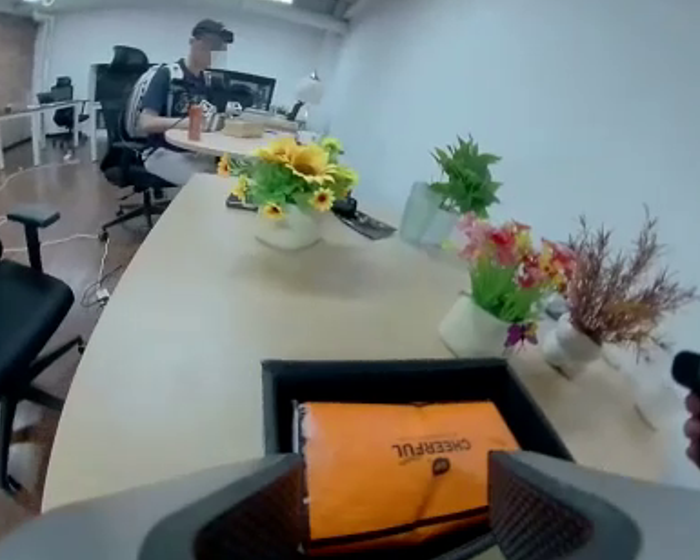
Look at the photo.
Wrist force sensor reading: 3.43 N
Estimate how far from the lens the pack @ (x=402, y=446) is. About 13.0cm.
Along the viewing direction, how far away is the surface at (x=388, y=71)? About 231.3cm.
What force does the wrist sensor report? 3.43 N
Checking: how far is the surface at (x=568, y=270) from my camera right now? About 27.5cm.
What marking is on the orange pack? It has the word "CHEERFUL" printed on it in dark letters, upside down in this view.
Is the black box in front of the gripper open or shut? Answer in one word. Open
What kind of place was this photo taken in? An office
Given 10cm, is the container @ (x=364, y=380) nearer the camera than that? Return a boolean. False
